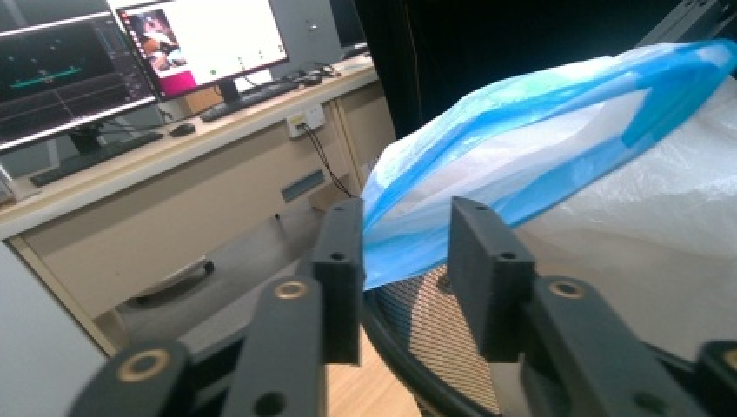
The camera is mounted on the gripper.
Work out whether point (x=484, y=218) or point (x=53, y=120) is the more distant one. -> point (x=53, y=120)
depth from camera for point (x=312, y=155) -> 5.3 ft
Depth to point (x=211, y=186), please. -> 4.5 ft
